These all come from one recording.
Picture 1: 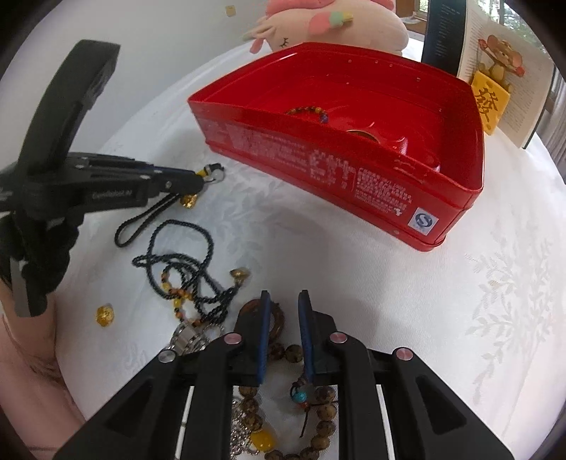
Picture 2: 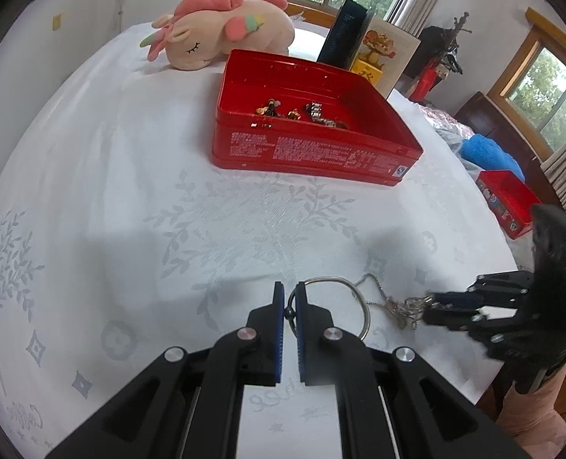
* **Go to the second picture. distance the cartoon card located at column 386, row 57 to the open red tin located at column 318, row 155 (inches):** 15.1
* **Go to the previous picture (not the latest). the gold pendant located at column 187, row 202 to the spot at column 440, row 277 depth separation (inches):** 2.3
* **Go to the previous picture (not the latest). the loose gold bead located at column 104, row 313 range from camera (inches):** 5.7
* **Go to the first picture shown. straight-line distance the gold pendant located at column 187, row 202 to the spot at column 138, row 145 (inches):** 8.7
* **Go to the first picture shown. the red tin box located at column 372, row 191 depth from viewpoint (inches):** 4.8
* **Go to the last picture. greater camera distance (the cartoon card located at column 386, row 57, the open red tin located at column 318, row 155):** cartoon card
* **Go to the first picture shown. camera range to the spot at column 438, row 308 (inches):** 4.4
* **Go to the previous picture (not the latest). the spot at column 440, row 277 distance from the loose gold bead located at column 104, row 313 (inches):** 11.0
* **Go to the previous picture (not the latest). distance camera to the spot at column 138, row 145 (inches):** 11.0
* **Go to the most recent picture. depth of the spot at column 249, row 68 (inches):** 12.7
